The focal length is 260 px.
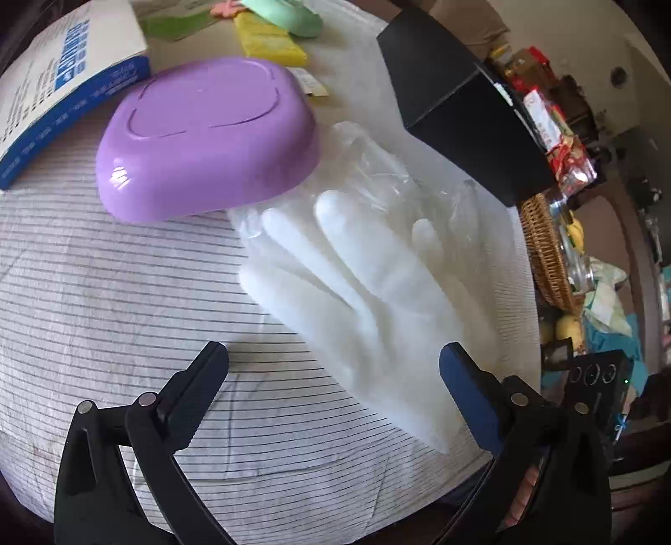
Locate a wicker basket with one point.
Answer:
(545, 251)

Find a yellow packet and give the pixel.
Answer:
(268, 42)

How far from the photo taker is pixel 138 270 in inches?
4.02

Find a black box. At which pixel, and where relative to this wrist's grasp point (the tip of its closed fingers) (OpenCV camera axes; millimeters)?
(461, 105), offset (137, -214, 81)

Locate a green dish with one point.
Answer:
(293, 16)

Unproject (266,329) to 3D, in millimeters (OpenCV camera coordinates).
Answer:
(-35, 30, 129)

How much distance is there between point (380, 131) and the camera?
23.5 centimetres

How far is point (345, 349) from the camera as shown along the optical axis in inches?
5.39

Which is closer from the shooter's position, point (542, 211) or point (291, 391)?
point (291, 391)

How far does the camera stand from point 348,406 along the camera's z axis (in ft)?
0.460

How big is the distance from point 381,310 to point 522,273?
1.153 ft

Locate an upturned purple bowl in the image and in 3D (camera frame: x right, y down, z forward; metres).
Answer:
[206, 138], at (-0.052, -0.054, 0.087)

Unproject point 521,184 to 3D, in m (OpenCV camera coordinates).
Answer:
(0.304, -0.141, 0.323)

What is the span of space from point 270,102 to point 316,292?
0.099 metres

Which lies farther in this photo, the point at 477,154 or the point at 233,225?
the point at 477,154

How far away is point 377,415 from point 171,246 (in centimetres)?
15.7

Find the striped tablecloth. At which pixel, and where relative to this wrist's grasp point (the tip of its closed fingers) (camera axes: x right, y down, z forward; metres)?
(125,315), offset (-0.099, -0.014, -0.037)

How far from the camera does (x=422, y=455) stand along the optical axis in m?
0.157

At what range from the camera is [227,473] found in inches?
3.72

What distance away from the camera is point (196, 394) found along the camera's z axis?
0.075 metres

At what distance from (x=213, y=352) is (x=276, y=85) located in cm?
13.1

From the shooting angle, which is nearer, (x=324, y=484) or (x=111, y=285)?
(x=111, y=285)

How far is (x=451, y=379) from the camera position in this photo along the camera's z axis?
0.093m
